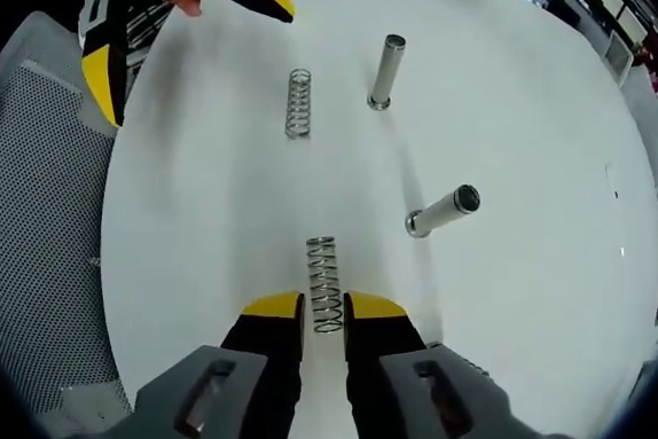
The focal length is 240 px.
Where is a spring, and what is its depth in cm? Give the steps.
Position in the image: (320, 249)
Edge pixels: (309, 286), (339, 283)
Apparent size = sqrt((339 - 309)**2 + (286 - 283)**2) = 30 px
True size ~ 1.6 cm
Distance = focal length * true size / apparent size = 240 * 1.6 / 30 = 12.8 cm
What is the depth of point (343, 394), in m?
0.10
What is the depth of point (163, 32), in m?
0.22
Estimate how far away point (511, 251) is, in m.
0.12
